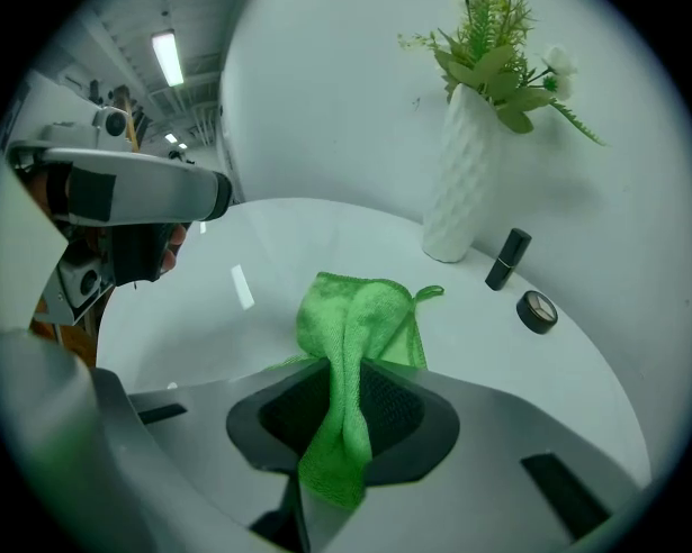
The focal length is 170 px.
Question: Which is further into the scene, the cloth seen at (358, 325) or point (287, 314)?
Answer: Point (287, 314).

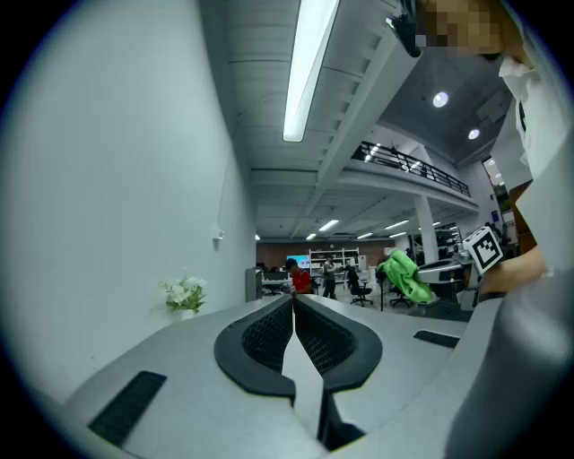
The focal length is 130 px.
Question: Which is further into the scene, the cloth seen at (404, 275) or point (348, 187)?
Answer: Point (348, 187).

